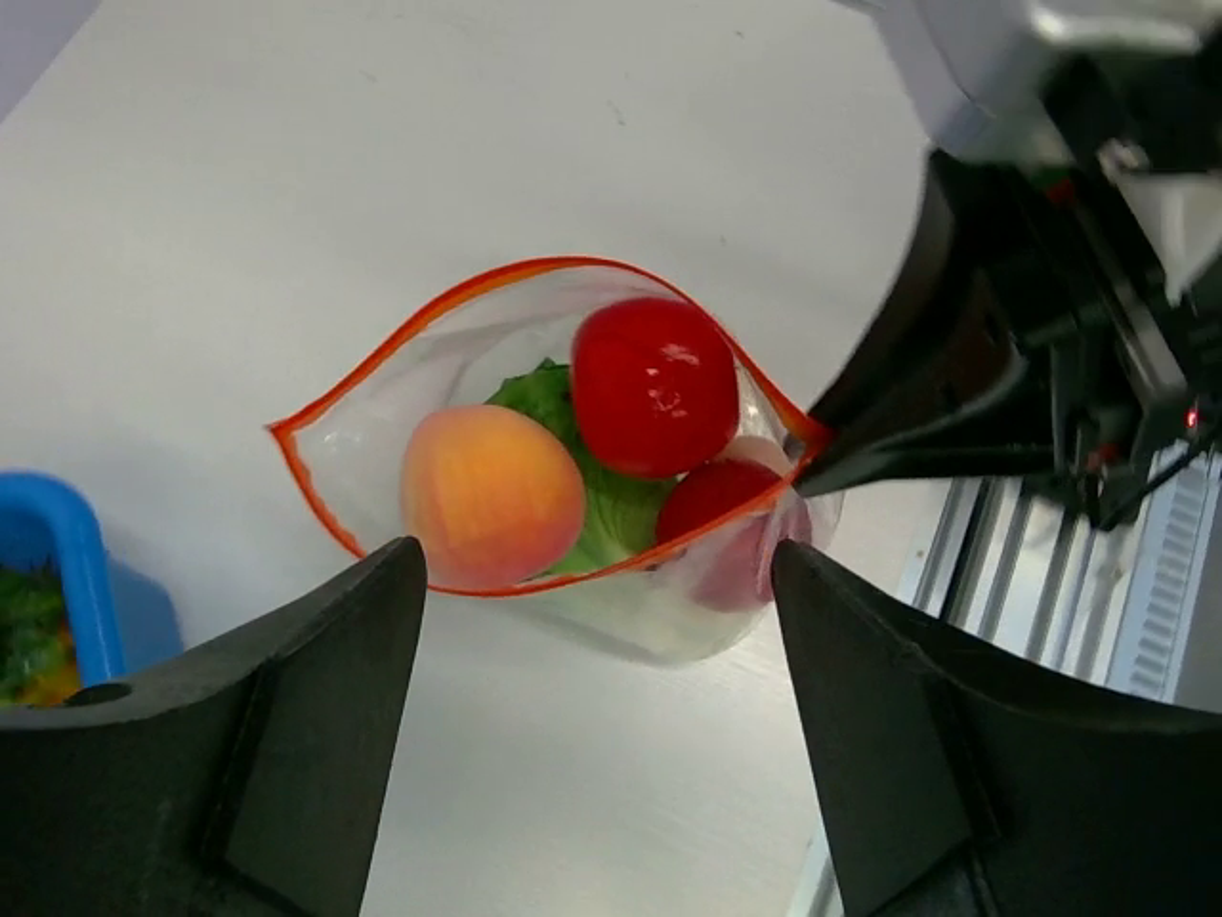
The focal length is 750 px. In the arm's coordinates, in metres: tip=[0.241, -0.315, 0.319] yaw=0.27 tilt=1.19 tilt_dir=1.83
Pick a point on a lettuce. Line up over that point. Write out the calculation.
Lettuce: pixel (621, 505)
Going straight down, the gripper lands at: (591, 664)
Offset right in the image ≈ 0.012 m
Offset up in the image ≈ 0.061 m
Image right, in the arm's axes = (cos(yaw), sin(yaw)) = (cos(0.27), sin(0.27)) = (0.964, 0.267)
Image up, in the arm's axes = (-sin(yaw), cos(yaw)) = (-0.267, 0.964)
Move = offset right × image right + offset up × image up = 0.012 × (0.964, 0.267) + 0.061 × (-0.267, 0.964) = (-0.005, 0.062) m
Goal = tip + move = (0.241, -0.315) + (-0.005, 0.062) = (0.236, -0.253) m
Distance to move = √((-0.005)² + 0.062²) = 0.062 m
Already lined up (within 0.02 m)? 0.062 ≥ 0.02, so no
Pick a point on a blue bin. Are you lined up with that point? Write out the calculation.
Blue bin: pixel (62, 535)
Going straight down, the gripper lands at: (591, 664)
Offset right in the image ≈ -0.239 m
Offset up in the image ≈ 0.044 m
Image right, in the arm's axes = (cos(yaw), sin(yaw)) = (cos(0.27), sin(0.27)) = (0.964, 0.267)
Image up, in the arm's axes = (-sin(yaw), cos(yaw)) = (-0.267, 0.964)
Move = offset right × image right + offset up × image up = -0.239 × (0.964, 0.267) + 0.044 × (-0.267, 0.964) = (-0.242, -0.021) m
Goal = tip + move = (0.241, -0.315) + (-0.242, -0.021) = (-0.001, -0.336) m
Distance to move = √((-0.242)² + (-0.021)²) = 0.243 m
Lined up (within 0.02 m)? 0.243 ≥ 0.02, so no
